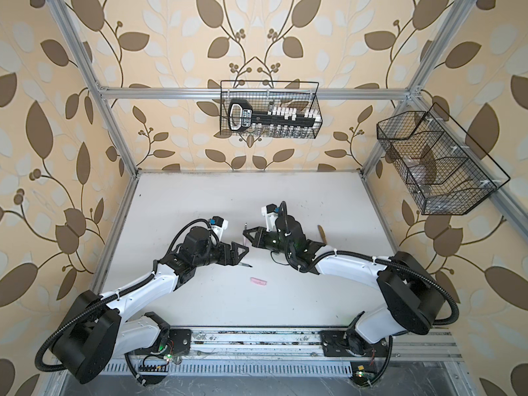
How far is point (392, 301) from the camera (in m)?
0.45
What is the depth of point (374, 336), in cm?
59.7
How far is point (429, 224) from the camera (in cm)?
87.9
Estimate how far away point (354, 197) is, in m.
1.12
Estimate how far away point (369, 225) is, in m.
1.02
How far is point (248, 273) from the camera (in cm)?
90.9
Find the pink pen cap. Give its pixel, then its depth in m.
(255, 280), 0.876 m
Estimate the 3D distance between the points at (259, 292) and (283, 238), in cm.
29.8
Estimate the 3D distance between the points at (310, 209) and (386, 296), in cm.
63.7
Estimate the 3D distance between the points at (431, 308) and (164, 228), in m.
0.88
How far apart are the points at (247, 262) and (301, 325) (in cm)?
27.1
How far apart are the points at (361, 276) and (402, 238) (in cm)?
63.0
